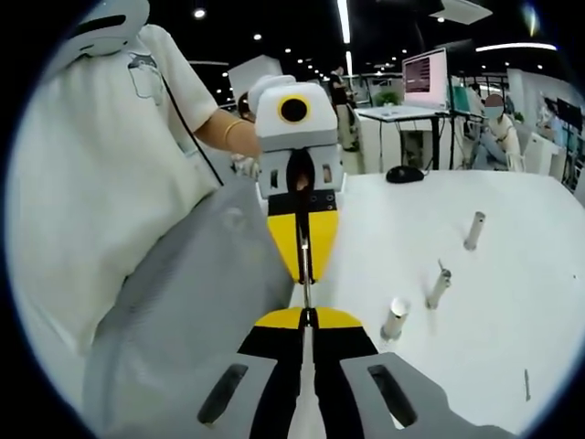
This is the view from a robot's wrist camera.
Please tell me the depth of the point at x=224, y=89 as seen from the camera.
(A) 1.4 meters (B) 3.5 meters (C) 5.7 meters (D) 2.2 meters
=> (B) 3.5 meters
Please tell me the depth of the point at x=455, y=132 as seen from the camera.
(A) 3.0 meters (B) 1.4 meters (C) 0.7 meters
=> (B) 1.4 meters
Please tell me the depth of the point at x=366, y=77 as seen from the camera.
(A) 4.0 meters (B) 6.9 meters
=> (A) 4.0 meters
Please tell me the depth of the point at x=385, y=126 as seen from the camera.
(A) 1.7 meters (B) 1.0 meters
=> (A) 1.7 meters
